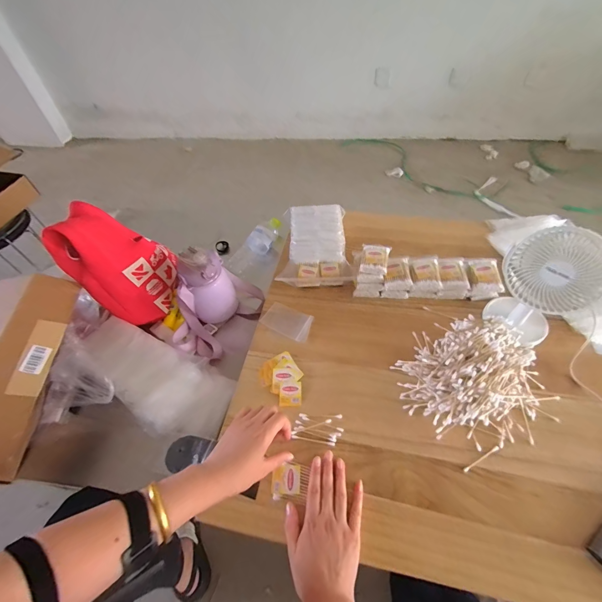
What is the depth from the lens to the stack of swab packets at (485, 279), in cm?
67.6
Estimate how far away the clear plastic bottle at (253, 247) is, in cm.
83.8
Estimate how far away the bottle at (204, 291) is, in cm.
69.8
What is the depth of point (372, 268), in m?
0.67
